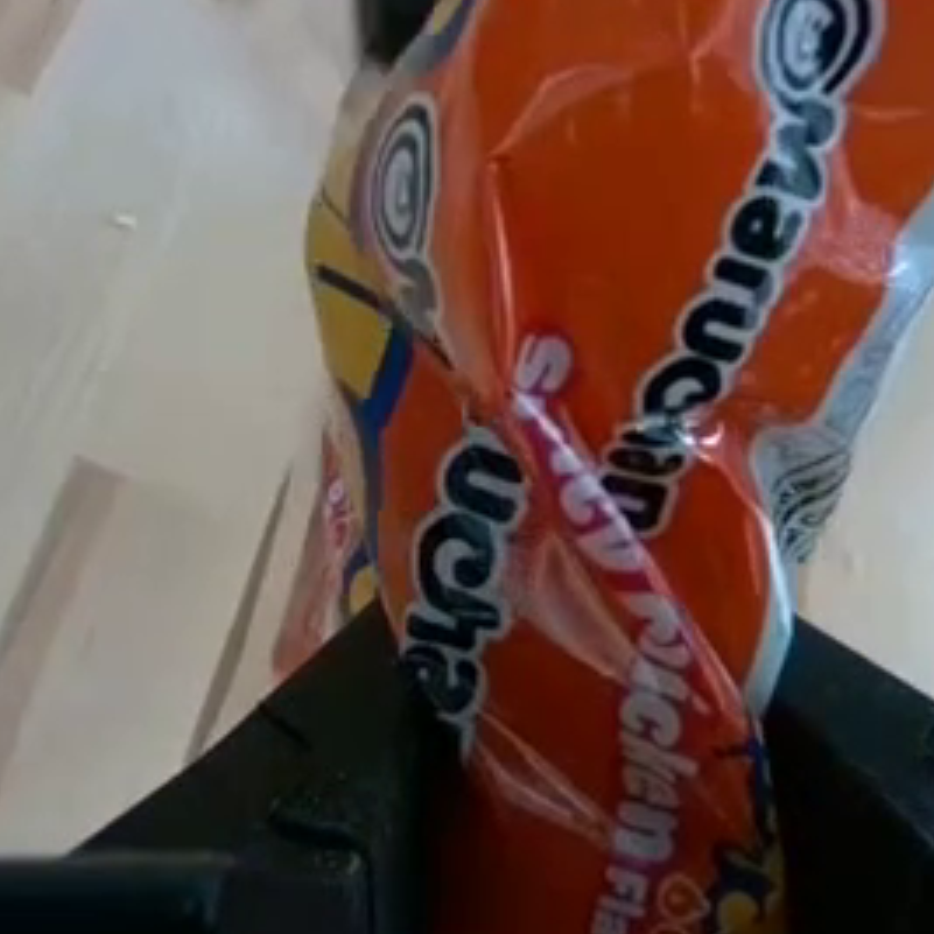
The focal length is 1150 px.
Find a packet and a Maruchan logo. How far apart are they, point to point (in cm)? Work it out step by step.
Packet: pixel (655, 173), depth ≈ 6.7 cm
Maruchan logo: pixel (820, 26), depth ≈ 6.6 cm
Difference across the image ≈ 1.3 cm
Depth difference = 6.7 − 6.6 = 0.1 cm
Total distance = √(difference across the image² + depth difference²) = √(1.3² + 0.1²) = 1.3 cm
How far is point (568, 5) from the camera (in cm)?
6.8
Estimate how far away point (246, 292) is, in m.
0.27
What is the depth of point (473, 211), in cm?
7.1
